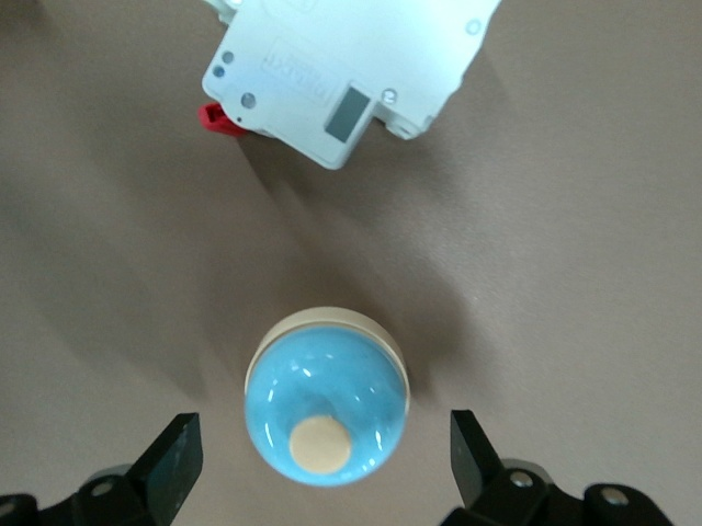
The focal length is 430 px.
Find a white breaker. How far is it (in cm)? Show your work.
Pixel: (303, 71)
Endpoints: (203, 84), (460, 84)
Apparent size = 460 - 203 = 257 px
Actual size ~ 7.3 cm
Distance = focal length * actual size / apparent size = 430 * 7.3 / 257 = 12.2 cm
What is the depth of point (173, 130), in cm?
15.1
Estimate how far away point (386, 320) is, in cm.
16.6
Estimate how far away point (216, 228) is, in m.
0.159
